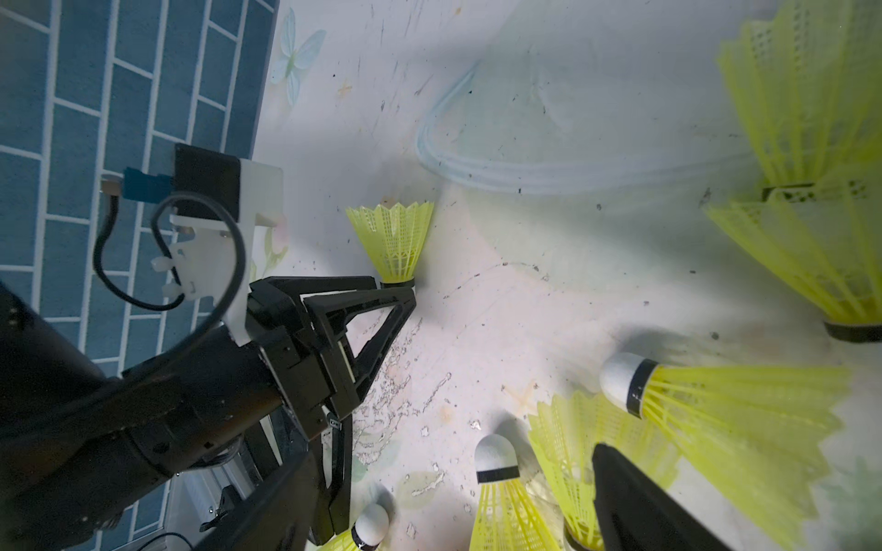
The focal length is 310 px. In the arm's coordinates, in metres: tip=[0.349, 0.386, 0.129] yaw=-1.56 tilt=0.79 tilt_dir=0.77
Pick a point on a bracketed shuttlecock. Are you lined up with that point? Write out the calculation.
Bracketed shuttlecock: pixel (510, 525)
Where the gripper would land, going straight down: (553, 386)
Offset right in the picture ≈ -0.017 m
Offset up in the picture ≈ -0.067 m
Picture right, in the arm's axes = (cos(yaw), sin(yaw)) = (cos(-1.56), sin(-1.56)) = (0.011, -1.000)
Picture up, in the arm's axes = (-sin(yaw), cos(yaw)) = (1.000, 0.011)
Move = offset right × picture right + offset up × picture up = -0.017 × (0.011, -1.000) + (-0.067) × (1.000, 0.011) = (-0.067, 0.016) m
Target = tip + move = (0.349, 0.386) + (-0.067, 0.016) = (0.282, 0.402) m
Distance to move = √((-0.067)² + 0.016²) = 0.069 m
Lined up (within 0.02 m)? 0.069 ≥ 0.02, so no
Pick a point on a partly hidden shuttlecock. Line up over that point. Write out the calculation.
Partly hidden shuttlecock: pixel (390, 230)
Where the gripper would land, going straight down: (553, 386)
Offset right in the picture ≈ -0.115 m
Offset up in the picture ≈ 0.100 m
Picture right, in the arm's axes = (cos(yaw), sin(yaw)) = (cos(-1.56), sin(-1.56)) = (0.011, -1.000)
Picture up, in the arm's axes = (-sin(yaw), cos(yaw)) = (1.000, 0.011)
Move = offset right × picture right + offset up × picture up = -0.115 × (0.011, -1.000) + 0.100 × (1.000, 0.011) = (0.099, 0.116) m
Target = tip + move = (0.349, 0.386) + (0.099, 0.116) = (0.448, 0.502) m
Distance to move = √(0.099² + 0.116²) = 0.153 m
Already lined up (within 0.02 m)? 0.153 ≥ 0.02, so no
